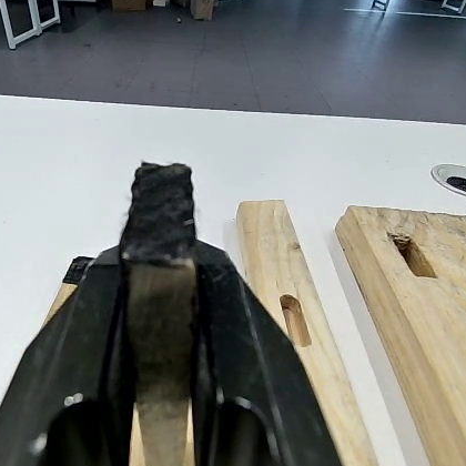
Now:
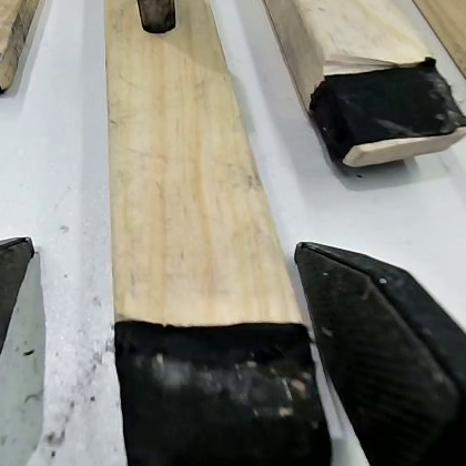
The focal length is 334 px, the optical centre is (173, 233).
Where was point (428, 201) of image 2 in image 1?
out of view
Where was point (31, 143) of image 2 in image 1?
out of view
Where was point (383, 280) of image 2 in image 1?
on the gripper
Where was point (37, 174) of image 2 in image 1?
out of view
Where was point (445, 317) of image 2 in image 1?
on the gripper
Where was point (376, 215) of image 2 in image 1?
out of view
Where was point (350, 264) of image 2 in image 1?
on the gripper
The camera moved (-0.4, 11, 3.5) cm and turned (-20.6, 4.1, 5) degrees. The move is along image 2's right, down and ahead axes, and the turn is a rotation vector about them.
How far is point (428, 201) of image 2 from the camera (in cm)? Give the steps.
Same point in image 1: out of view, so can't triangulate
Depth by eye ≈ 10.5 cm
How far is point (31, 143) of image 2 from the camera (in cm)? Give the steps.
Same point in image 1: out of view, so can't triangulate
Depth by eye ≈ 11.4 cm
